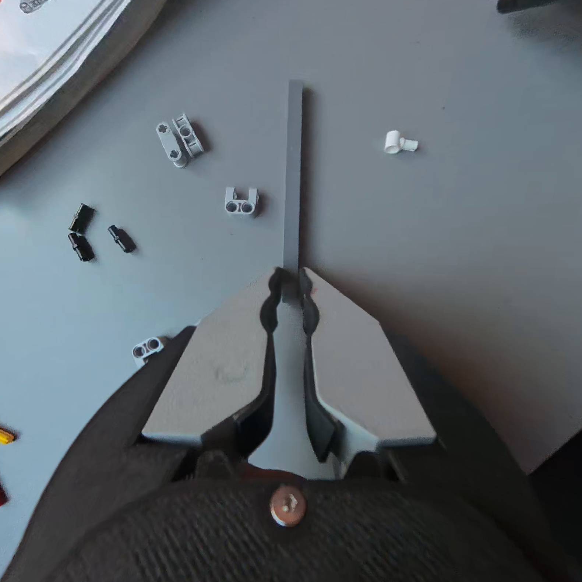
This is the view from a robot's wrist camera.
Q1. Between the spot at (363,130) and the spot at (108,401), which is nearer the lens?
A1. the spot at (108,401)

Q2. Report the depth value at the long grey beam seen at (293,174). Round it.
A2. 0.15m

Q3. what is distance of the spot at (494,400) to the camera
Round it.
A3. 0.14m

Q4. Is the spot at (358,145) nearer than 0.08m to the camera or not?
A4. no

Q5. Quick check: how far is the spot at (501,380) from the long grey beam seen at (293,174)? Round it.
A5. 0.14m

